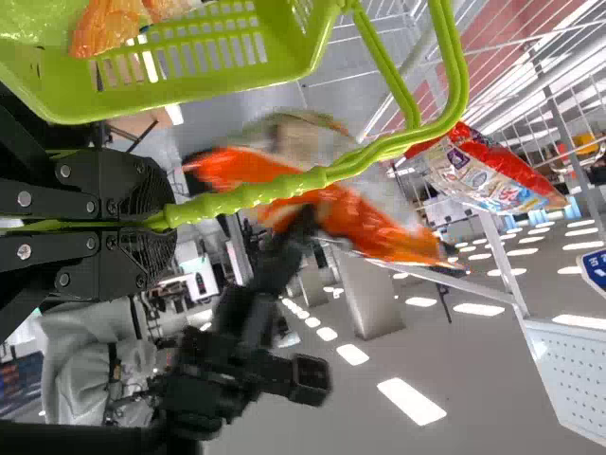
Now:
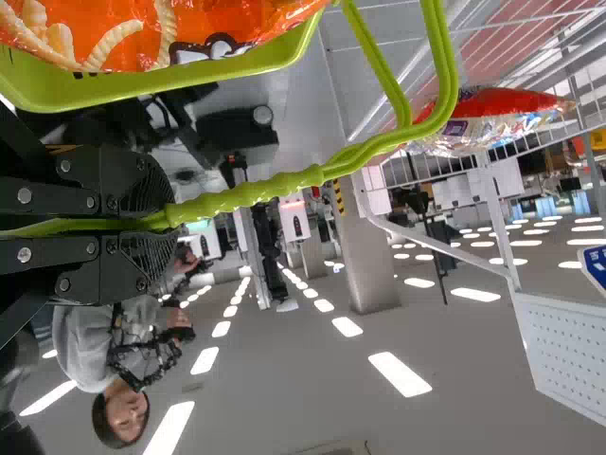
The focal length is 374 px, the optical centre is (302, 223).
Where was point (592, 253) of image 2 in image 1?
[591, 259]
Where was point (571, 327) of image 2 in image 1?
[590, 356]
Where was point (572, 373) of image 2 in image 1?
[598, 406]
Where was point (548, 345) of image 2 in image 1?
[567, 376]
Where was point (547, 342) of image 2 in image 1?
[566, 372]
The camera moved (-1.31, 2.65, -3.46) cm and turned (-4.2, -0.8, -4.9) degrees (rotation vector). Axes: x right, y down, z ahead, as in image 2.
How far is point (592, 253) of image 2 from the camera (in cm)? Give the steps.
Same point in image 1: (591, 259)
Lens distortion: small
With the camera's turn undone = (591, 259) rotated by (4.2, 0.8, 4.9) degrees = (594, 257)
Shift in y = 257 - 253 = 4 px, too small to triangulate
Depth ≈ 234.6 cm
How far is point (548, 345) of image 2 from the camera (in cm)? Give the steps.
Same point in image 1: (567, 376)
Lens distortion: small
With the camera's turn undone = (567, 376) rotated by (4.2, 0.8, 4.9) degrees = (554, 368)
Shift in y = 368 - 345 = 23 px
Pixels from centre = 368 - 223 = 145 px
Depth = (focal length · move down - pixels from centre · move ahead) / shift = (374 · 2.65 - 145 · (-3.46)) / 23 = (991.1 - (-501.7)) / 23 = 1492.8 / 23 = 64.9 cm
